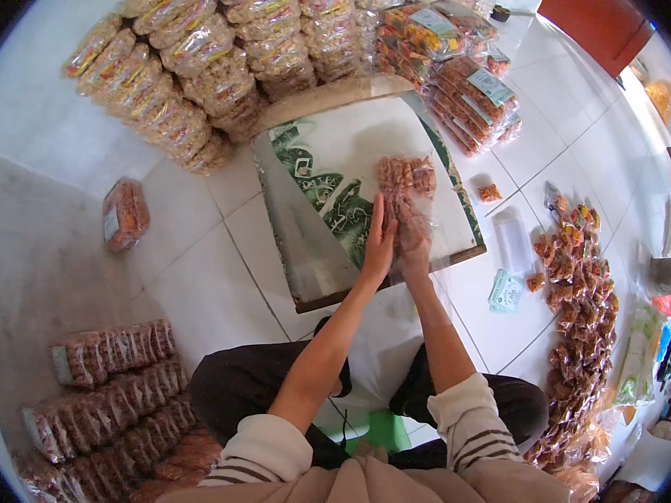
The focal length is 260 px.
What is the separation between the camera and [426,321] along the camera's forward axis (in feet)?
1.24

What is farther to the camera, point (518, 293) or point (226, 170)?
point (226, 170)

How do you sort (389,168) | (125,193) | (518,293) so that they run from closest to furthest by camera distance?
(389,168) → (518,293) → (125,193)

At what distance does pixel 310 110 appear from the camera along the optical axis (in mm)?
490

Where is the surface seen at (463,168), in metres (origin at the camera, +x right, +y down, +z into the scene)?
(0.372, -0.245, 0.657)

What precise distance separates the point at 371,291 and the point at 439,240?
0.17m

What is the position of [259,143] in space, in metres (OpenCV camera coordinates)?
(-0.163, -0.235, 0.508)

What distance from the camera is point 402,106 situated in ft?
1.57

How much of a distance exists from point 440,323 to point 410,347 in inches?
11.58

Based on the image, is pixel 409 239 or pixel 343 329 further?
pixel 409 239

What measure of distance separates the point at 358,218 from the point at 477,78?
455 millimetres

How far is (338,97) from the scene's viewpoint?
47.7cm

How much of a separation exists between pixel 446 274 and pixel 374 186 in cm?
30.8

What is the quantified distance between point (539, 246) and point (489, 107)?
428mm

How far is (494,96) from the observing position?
42.1 cm

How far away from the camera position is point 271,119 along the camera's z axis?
1.581ft

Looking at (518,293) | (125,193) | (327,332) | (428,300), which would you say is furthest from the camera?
(125,193)

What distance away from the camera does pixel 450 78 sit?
468mm

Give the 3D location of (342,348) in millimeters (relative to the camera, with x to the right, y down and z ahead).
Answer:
(11, 140, 355)

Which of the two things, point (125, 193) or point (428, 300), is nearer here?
point (428, 300)

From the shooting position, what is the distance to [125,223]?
0.66 metres

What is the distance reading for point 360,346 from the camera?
0.60 metres

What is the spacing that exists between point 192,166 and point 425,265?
2.166 ft
